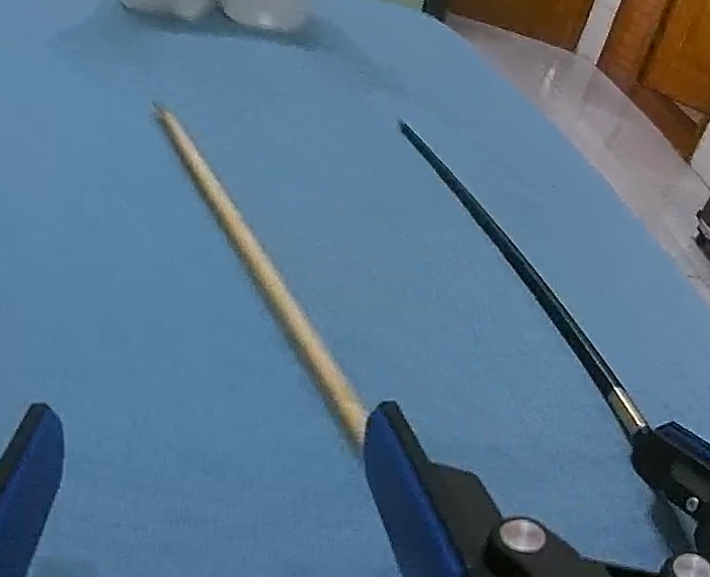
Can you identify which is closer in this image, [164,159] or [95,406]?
[95,406]

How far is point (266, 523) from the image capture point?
16.0cm

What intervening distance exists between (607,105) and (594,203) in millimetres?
2247

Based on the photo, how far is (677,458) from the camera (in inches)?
7.95

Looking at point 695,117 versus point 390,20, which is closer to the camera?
point 390,20

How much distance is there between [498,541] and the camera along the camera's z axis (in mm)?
80

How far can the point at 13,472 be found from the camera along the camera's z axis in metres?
0.084

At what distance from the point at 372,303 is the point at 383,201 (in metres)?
0.071

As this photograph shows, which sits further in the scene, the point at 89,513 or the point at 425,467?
the point at 89,513

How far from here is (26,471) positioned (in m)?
0.089

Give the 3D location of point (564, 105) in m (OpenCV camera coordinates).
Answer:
(0.785, -0.642, 2.097)

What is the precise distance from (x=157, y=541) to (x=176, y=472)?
2.2 centimetres

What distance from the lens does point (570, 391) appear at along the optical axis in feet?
0.775

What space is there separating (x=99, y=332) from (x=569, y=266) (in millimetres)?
226

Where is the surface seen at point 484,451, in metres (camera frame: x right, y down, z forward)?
(0.045, 0.054, 0.202)

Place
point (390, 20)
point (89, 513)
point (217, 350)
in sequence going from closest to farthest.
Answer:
point (89, 513), point (217, 350), point (390, 20)

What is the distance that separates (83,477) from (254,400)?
0.059 meters

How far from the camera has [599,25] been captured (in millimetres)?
2686

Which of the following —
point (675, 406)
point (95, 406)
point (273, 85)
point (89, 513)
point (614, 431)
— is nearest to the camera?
point (89, 513)

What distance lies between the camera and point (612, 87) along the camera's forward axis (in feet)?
8.433

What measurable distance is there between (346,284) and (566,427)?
0.335 ft

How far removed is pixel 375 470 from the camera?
117mm

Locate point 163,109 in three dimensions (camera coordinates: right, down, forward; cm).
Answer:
(-9.5, -9.2, 29.5)
